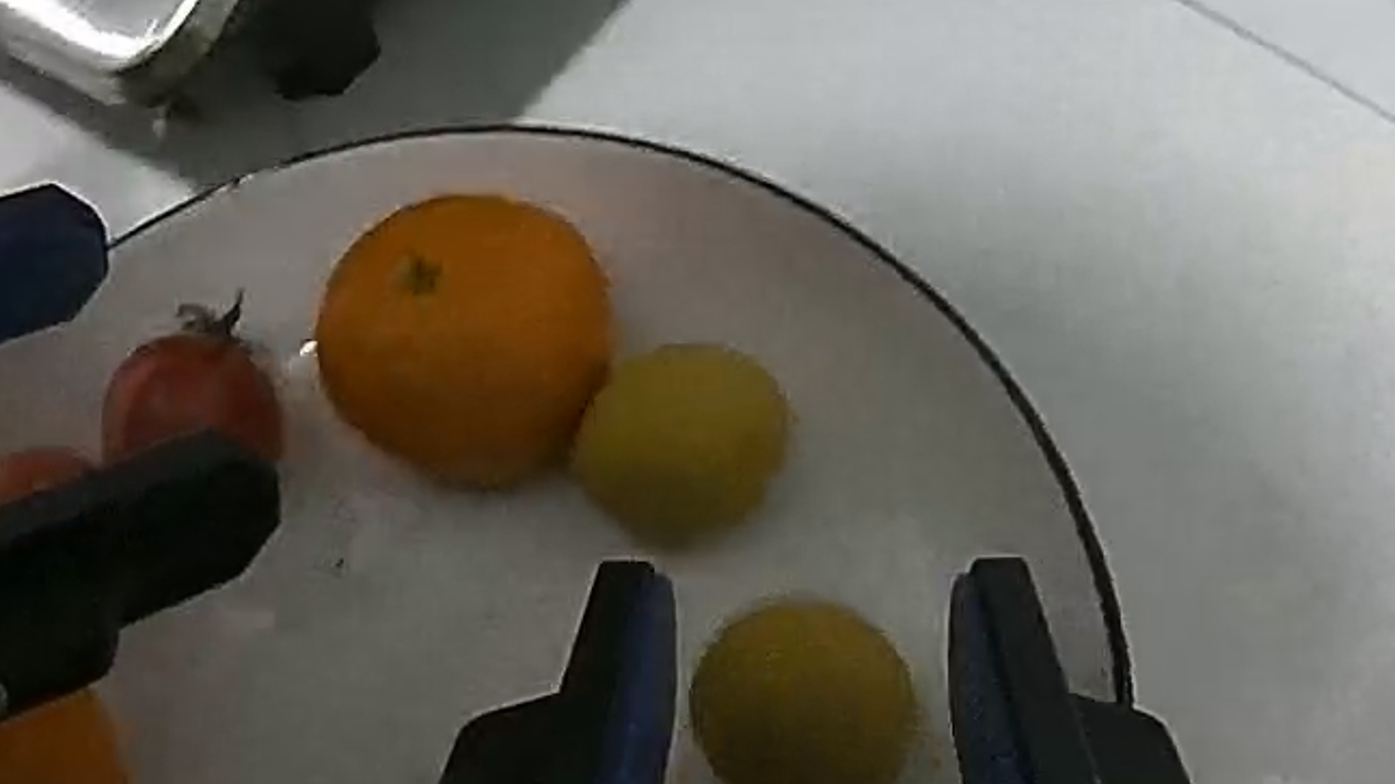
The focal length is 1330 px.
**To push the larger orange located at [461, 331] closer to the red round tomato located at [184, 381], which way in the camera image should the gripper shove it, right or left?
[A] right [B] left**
[B]

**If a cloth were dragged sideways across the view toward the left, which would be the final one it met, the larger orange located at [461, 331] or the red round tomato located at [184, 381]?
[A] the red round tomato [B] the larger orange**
[A]

